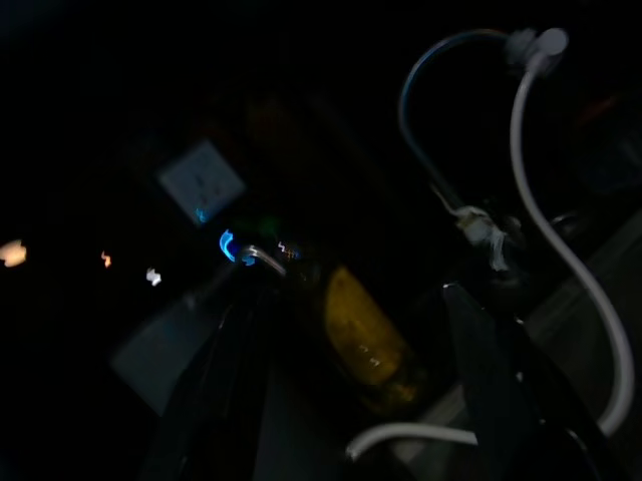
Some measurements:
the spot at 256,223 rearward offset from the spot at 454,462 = 8.1 centimetres
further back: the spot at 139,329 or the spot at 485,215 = the spot at 485,215
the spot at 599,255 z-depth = 48.6 centimetres
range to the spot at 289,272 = 46.1 centimetres
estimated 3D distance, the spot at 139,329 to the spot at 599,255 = 51.2 centimetres
